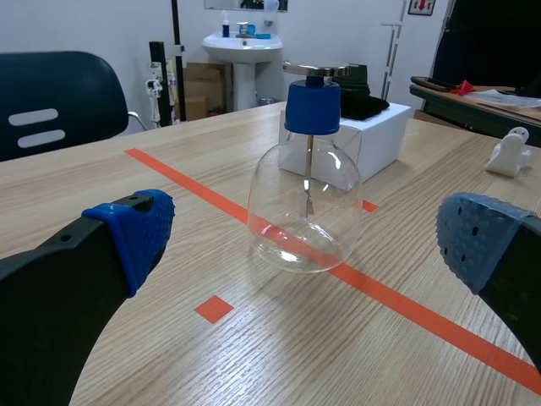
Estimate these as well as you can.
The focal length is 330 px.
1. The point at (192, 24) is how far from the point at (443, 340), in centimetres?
265.7 cm
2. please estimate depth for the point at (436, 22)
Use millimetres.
2025 mm
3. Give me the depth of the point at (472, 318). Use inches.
9.3 in
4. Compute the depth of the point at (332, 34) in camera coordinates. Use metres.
2.354 m
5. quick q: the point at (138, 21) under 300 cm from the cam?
yes
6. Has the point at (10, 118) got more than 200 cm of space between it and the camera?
no
